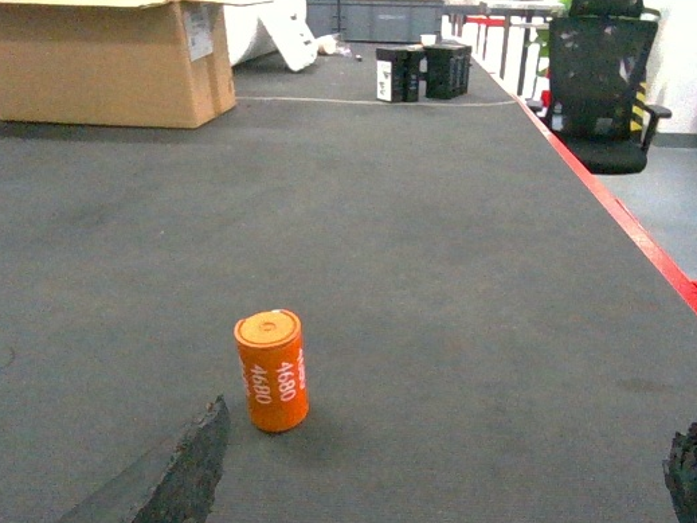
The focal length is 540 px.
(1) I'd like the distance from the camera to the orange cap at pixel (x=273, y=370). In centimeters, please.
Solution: 36.5
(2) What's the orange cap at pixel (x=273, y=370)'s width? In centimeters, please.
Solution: 4.2
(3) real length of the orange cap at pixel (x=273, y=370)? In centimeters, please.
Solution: 8.9
